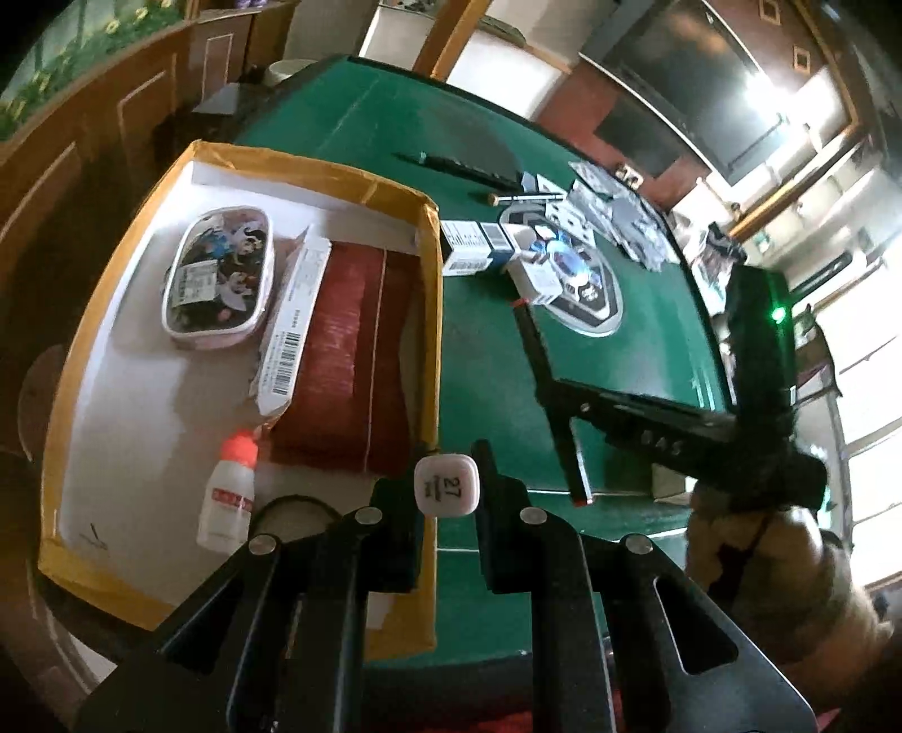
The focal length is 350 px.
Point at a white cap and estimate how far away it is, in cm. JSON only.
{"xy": [447, 485], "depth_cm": 8.0}
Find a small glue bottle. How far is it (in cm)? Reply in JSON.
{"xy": [229, 497], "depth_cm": 13.9}
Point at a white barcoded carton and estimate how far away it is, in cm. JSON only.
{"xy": [293, 327], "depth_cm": 18.6}
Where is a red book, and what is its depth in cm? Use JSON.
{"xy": [350, 361], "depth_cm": 19.9}
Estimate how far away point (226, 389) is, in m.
0.178
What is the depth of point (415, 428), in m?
0.203
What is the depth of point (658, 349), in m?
0.410
